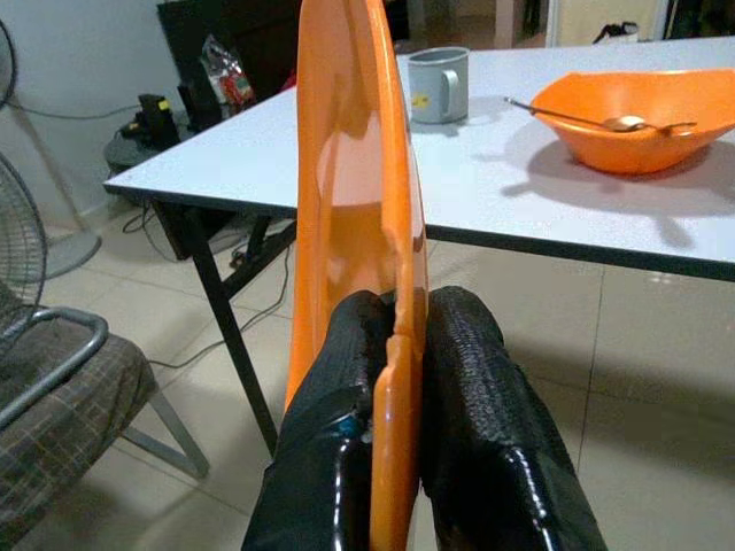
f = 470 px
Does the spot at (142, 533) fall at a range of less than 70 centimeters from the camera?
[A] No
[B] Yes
[A] No
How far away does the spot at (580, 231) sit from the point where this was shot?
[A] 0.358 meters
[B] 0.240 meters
[A] 0.358 meters
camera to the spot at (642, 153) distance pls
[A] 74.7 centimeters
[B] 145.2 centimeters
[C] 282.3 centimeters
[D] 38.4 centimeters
[D] 38.4 centimeters
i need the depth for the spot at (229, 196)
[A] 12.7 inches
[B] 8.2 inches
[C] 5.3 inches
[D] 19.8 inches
[D] 19.8 inches
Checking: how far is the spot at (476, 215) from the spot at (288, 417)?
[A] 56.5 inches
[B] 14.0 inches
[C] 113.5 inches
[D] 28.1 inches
[B] 14.0 inches
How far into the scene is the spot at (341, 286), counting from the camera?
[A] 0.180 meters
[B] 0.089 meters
[A] 0.180 meters
